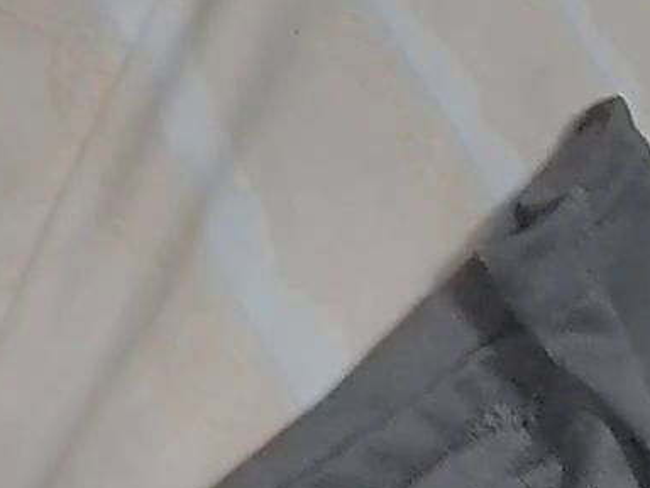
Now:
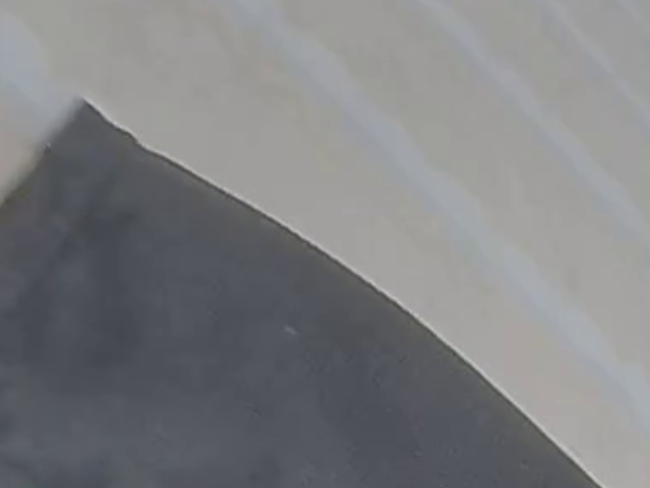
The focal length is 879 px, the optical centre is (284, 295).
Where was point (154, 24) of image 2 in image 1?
[558, 91]
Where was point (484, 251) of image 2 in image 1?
out of view
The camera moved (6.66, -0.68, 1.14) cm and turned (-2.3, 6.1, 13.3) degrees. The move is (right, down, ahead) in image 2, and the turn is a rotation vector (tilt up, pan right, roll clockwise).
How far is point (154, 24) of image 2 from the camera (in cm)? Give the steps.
Same point in image 1: (558, 91)
Lens distortion: too large to triangulate
Depth ≈ 21.8 cm
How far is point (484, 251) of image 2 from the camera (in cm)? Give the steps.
Same point in image 1: out of view, so can't triangulate
Depth ≈ 25.6 cm
